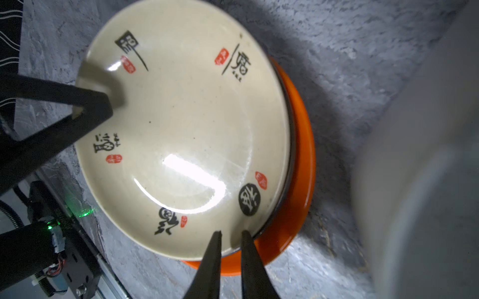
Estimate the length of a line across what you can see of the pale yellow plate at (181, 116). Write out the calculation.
Actual span ≈ 16.4 cm
Edge pixels: (96, 36), (289, 244)
Span in pixels = √((289 - 96)² + (244 - 36)²) = 284 px
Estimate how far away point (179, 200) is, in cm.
12.6
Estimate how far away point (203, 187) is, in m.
0.119
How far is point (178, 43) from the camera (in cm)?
10.4
